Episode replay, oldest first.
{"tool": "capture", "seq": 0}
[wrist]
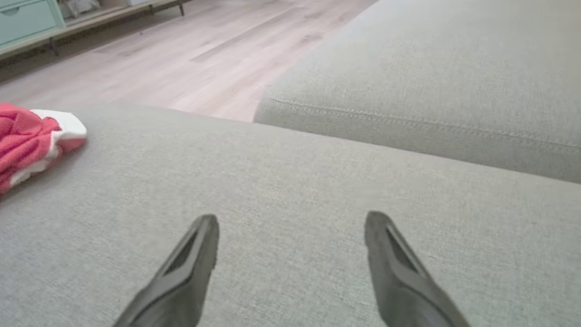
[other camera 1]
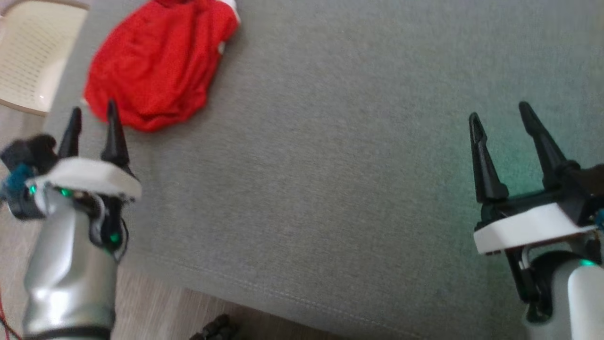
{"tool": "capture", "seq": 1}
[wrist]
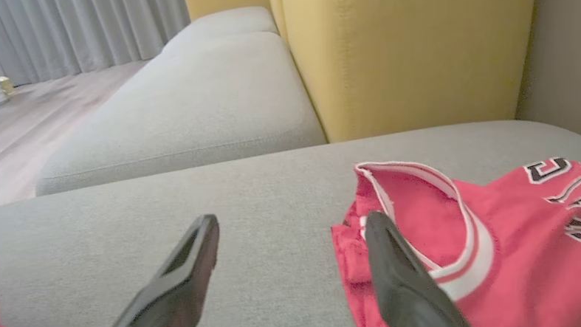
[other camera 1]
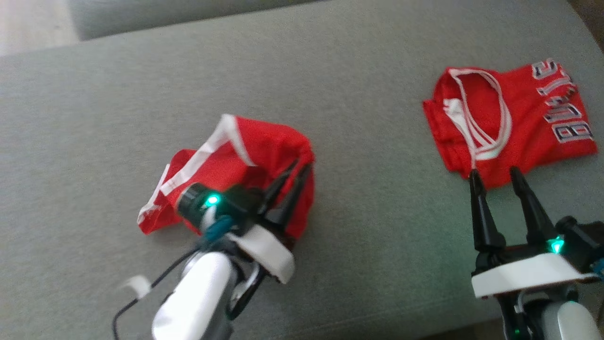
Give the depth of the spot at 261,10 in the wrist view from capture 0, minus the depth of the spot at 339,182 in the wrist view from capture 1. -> 238.8 centimetres
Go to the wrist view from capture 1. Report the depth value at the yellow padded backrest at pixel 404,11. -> 52.6 centimetres
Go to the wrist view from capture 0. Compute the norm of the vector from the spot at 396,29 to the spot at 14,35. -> 200.1 centimetres
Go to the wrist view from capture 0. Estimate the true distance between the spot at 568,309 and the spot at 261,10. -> 287.6 centimetres
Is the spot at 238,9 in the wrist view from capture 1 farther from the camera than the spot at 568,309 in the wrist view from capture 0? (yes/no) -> yes
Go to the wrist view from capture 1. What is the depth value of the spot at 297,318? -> 24.1 centimetres
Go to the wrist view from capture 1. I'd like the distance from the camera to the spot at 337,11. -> 55.0 centimetres
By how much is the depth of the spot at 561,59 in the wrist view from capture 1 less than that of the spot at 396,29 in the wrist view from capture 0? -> 17.6 centimetres
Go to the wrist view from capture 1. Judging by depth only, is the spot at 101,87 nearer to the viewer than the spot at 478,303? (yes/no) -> no
